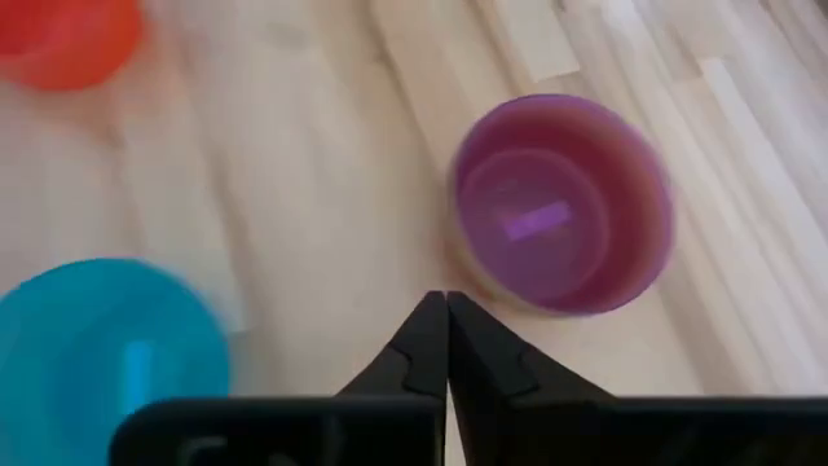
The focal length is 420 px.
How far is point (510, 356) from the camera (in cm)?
7.1
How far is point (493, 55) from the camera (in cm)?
31.6
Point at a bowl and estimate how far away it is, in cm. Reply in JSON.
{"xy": [562, 209], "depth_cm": 26.6}
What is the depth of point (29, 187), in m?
0.26
